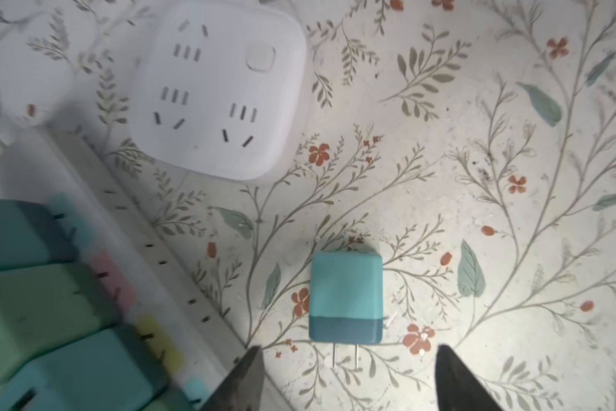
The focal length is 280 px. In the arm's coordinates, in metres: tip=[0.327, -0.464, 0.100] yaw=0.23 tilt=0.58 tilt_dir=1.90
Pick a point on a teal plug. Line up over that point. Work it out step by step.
Teal plug: pixel (346, 299)
Where the gripper would land: (352, 316)
Offset right in the image ≈ -0.003 m
Offset up in the image ≈ 0.009 m
Image right, in the arm's axes = (cos(yaw), sin(yaw)) = (cos(0.23), sin(0.23)) = (0.974, 0.228)
Image up, in the arm's axes = (-sin(yaw), cos(yaw)) = (-0.228, 0.974)
Move = offset right × image right + offset up × image up = -0.003 × (0.974, 0.228) + 0.009 × (-0.228, 0.974) = (-0.005, 0.008) m
Target = tip + move = (0.327, -0.464) + (-0.005, 0.008) = (0.322, -0.456) m
Distance to move = √((-0.005)² + 0.008²) = 0.009 m
Already lined up (within 0.02 m)? 0.009 < 0.02, so yes
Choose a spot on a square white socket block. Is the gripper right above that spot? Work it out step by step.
Square white socket block: pixel (218, 86)
Where the gripper would land: (352, 316)
Offset right in the image ≈ -0.076 m
Offset up in the image ≈ 0.122 m
Image right, in the arm's axes = (cos(yaw), sin(yaw)) = (cos(0.23), sin(0.23)) = (0.974, 0.228)
Image up, in the arm's axes = (-sin(yaw), cos(yaw)) = (-0.228, 0.974)
Move = offset right × image right + offset up × image up = -0.076 × (0.974, 0.228) + 0.122 × (-0.228, 0.974) = (-0.102, 0.101) m
Target = tip + move = (0.327, -0.464) + (-0.102, 0.101) = (0.225, -0.363) m
Distance to move = √((-0.102)² + 0.101²) = 0.144 m
Lined up (within 0.02 m)? 0.144 ≥ 0.02, so no
